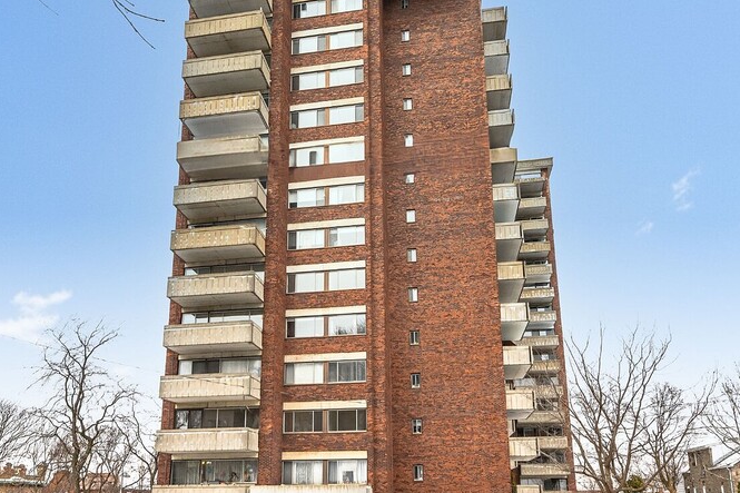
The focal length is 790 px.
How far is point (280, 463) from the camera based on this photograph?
39282 mm

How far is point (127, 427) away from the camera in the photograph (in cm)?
6023

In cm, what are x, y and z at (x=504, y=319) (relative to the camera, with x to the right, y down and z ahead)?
(762, 412, 4552)

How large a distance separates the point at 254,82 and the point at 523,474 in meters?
37.4

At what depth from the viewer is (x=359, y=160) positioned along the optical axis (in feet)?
143

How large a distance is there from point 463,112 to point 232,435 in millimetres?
22172

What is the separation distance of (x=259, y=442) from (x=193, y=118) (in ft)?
59.4

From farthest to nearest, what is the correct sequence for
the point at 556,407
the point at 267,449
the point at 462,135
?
the point at 556,407, the point at 462,135, the point at 267,449

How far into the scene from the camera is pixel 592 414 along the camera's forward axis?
4025 cm

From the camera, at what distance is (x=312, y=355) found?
40968 millimetres

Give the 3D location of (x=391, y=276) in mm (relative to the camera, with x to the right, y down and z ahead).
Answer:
(1150, 1619, 43801)

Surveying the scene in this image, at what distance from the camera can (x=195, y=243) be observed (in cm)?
4118

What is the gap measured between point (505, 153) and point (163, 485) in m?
27.9

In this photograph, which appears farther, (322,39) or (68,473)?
(68,473)

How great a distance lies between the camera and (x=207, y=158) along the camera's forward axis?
43566mm

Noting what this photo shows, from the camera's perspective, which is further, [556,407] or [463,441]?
[556,407]

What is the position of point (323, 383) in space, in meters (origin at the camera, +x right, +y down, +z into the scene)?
(-2.38, 6.90, 40.53)

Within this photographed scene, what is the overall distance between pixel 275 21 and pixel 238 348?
19.4 m

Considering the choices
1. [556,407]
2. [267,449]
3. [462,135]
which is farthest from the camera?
[556,407]

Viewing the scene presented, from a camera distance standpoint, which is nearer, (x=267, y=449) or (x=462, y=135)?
(x=267, y=449)

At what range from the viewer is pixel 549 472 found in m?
62.1

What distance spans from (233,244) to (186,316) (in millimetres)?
5400

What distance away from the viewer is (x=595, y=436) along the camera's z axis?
130ft
